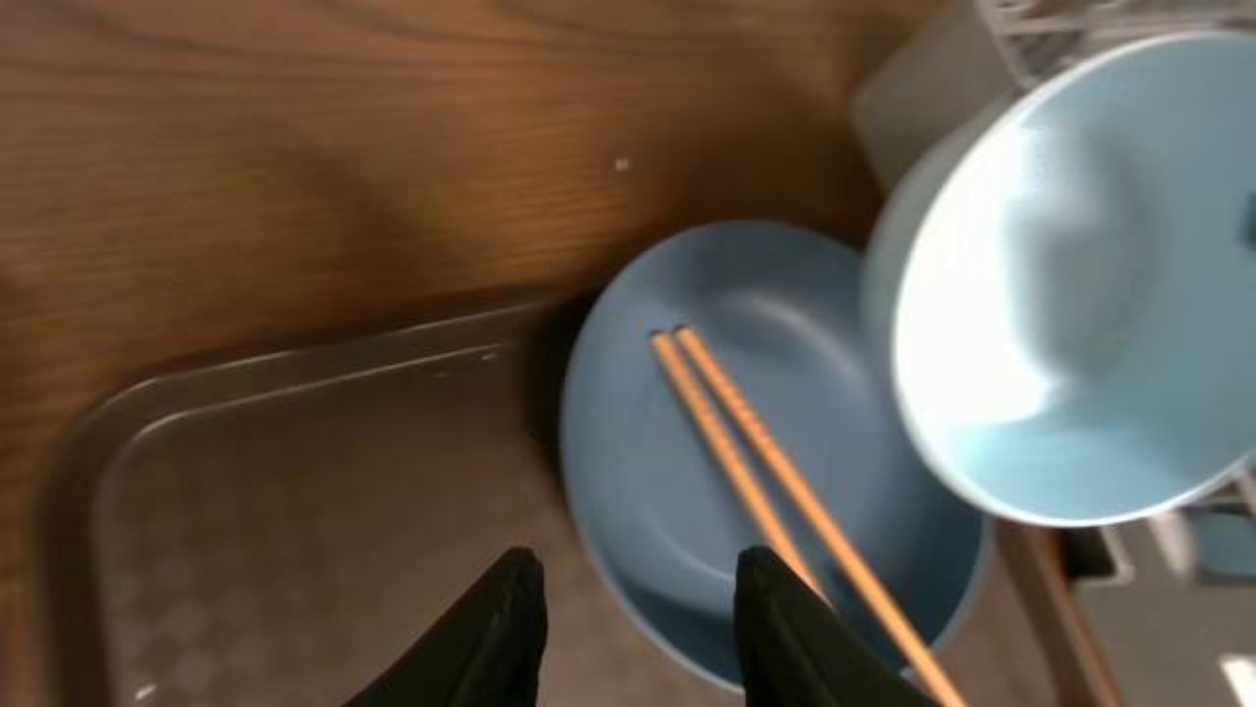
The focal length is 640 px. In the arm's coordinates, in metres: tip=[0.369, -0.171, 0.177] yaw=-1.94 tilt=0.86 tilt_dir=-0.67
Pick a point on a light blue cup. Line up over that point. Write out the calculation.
Light blue cup: pixel (1062, 295)
Going straight down, the gripper lands at: (484, 584)
Offset right in the picture ≈ 0.152 m
Offset up in the picture ≈ 0.084 m
Picture right, in the arm's axes = (cos(yaw), sin(yaw)) = (cos(-1.94), sin(-1.94)) = (-0.361, -0.933)
Picture up, in the arm's axes = (-sin(yaw), cos(yaw)) = (0.933, -0.361)
Move = offset right × picture right + offset up × picture up = 0.152 × (-0.361, -0.933) + 0.084 × (0.933, -0.361) = (0.024, -0.172) m
Goal = tip + move = (0.369, -0.171) + (0.024, -0.172) = (0.393, -0.343) m
Distance to move = √(0.024² + (-0.172)²) = 0.174 m
Already lined up (within 0.02 m)? 0.174 ≥ 0.02, so no
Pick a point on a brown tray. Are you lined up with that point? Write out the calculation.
Brown tray: pixel (285, 497)
Going straight down, the gripper lands at: (484, 584)
Offset right in the picture ≈ -0.077 m
Offset up in the picture ≈ 0.030 m
Picture right, in the arm's axes = (cos(yaw), sin(yaw)) = (cos(-1.94), sin(-1.94)) = (-0.361, -0.933)
Picture up, in the arm's axes = (-sin(yaw), cos(yaw)) = (0.933, -0.361)
Move = offset right × picture right + offset up × picture up = -0.077 × (-0.361, -0.933) + 0.030 × (0.933, -0.361) = (0.056, 0.061) m
Goal = tip + move = (0.369, -0.171) + (0.056, 0.061) = (0.425, -0.110) m
Distance to move = √(0.056² + 0.061²) = 0.083 m
Lined up (within 0.02 m)? 0.083 ≥ 0.02, so no
